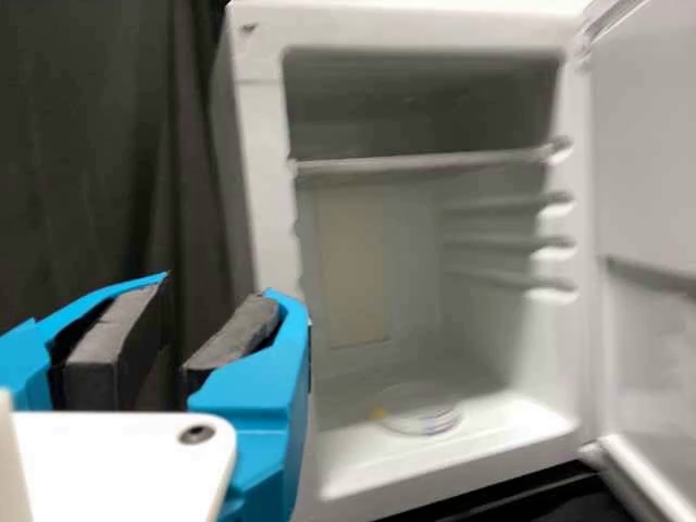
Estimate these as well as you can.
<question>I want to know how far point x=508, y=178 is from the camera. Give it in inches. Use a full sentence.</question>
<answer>Looking through the camera, point x=508, y=178 is about 14.9 inches away.</answer>
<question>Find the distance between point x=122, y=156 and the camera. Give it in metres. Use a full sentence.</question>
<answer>Point x=122, y=156 lies at roughly 0.616 metres from the camera.</answer>
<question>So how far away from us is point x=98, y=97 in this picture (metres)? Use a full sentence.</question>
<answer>Along the camera's viewing axis, point x=98, y=97 is 0.597 metres out.</answer>
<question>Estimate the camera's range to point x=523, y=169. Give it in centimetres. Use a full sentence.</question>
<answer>The distance between the lens and point x=523, y=169 is 37.5 centimetres.</answer>
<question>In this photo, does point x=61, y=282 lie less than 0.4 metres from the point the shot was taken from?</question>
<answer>nope</answer>
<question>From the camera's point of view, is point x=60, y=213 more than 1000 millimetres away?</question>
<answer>nope</answer>
